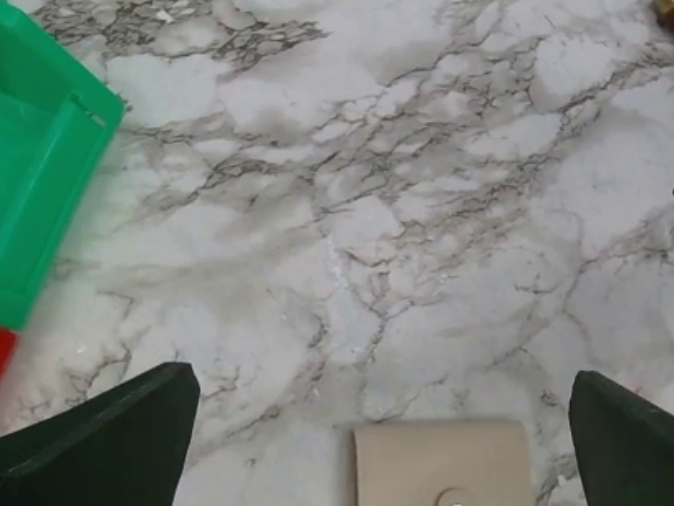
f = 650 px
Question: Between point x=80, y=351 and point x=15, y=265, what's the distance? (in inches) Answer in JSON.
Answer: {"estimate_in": 2.3}

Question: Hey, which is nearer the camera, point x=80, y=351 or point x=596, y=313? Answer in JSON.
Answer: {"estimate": "point x=80, y=351"}

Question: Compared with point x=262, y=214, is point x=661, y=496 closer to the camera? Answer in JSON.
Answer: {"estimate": true}

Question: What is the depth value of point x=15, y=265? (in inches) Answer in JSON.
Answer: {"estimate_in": 11.7}

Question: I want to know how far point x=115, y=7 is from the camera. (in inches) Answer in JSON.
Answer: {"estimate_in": 14.7}

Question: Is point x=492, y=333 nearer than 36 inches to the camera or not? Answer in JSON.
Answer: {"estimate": true}

